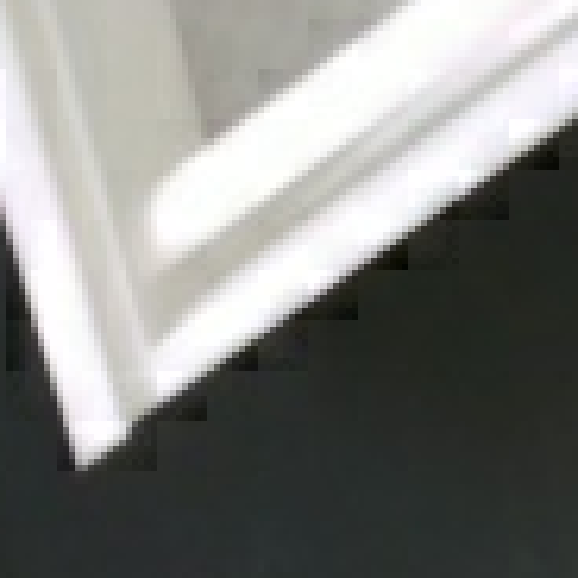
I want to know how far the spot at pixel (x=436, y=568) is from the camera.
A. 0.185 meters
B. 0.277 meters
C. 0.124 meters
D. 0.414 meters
A
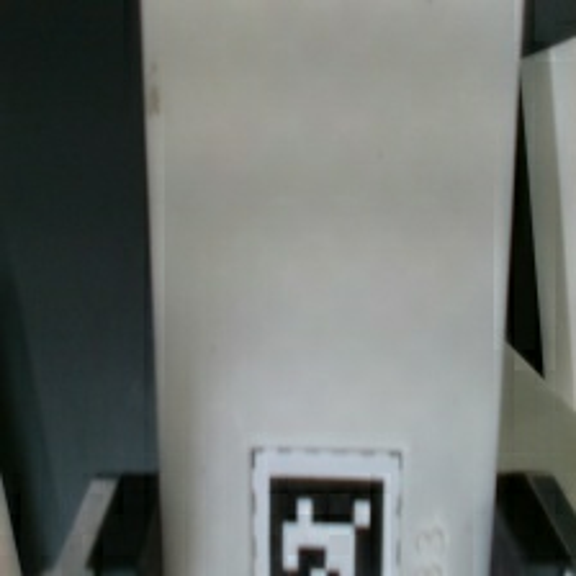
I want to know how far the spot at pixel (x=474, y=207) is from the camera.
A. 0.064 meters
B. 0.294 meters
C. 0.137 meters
A
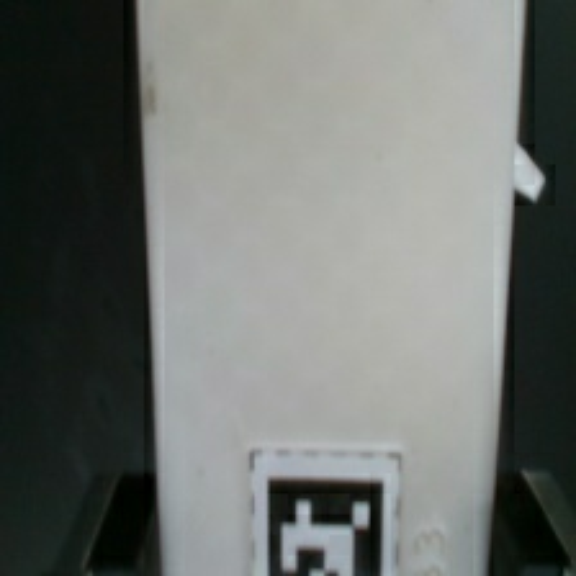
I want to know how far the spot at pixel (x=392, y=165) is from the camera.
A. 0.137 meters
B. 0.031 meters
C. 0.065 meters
C
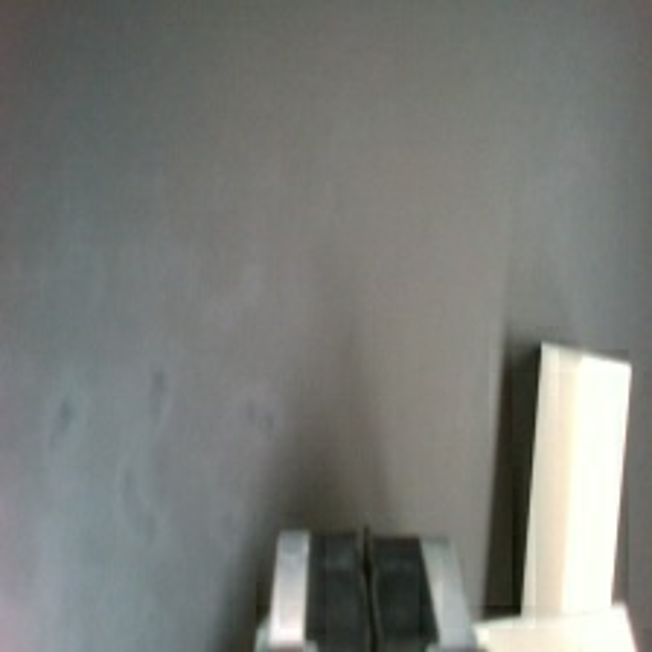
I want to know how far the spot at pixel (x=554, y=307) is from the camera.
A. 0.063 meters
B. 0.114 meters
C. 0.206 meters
C
